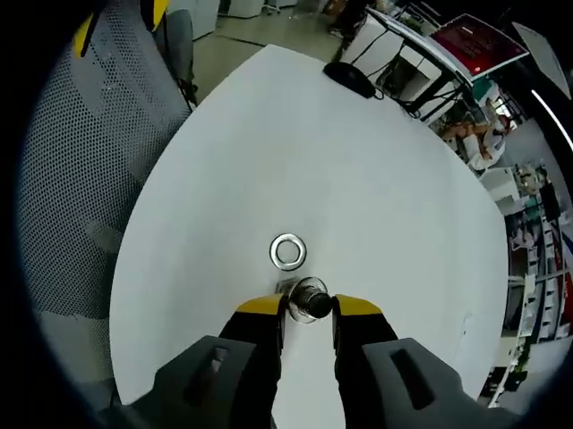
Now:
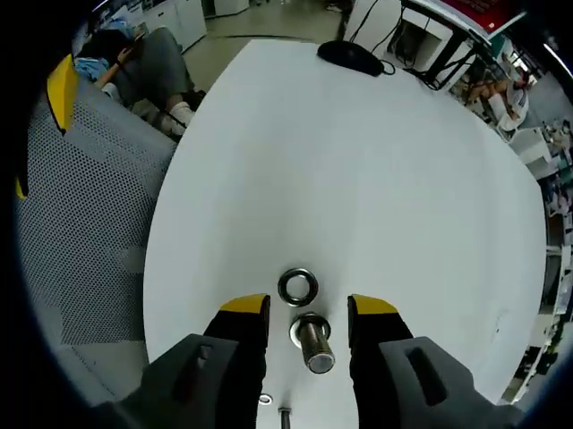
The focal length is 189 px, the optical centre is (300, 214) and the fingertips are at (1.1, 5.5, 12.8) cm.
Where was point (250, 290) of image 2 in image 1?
[239, 262]
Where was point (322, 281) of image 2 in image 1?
[309, 253]
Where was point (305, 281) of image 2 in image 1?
[295, 247]
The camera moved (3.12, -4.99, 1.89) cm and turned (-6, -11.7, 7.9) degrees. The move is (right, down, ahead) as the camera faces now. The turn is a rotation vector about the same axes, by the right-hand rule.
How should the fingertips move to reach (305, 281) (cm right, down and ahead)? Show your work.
Match in image 1: (295, 247)
Lens distortion: small
Without the rotation = (295, 247) rotated by (6, 11.7, -7.9) degrees = (337, 225)
Parallax in y = 225 - 281 = -56 px
Pixels from centre = 225 - 214 = 11 px
Depth = (focal length * move down - pixels from centre * move ahead) / parallax = (189 * (-4.99) - 11 * 1.89) / (-56) = (-943.11 - 20.79) / (-56) = -963.9 / (-56) = 17.2 cm
Right of the camera ~ 0.5 cm
Down from the camera ~ 6.5 cm
From the fingertips = (right, down, depth) - fingertips = (0.5, 6.5, 17.2) - (1.1, 5.5, 12.8) = (-0.6, 1.0, 4.4) cm
Between the fingers? no
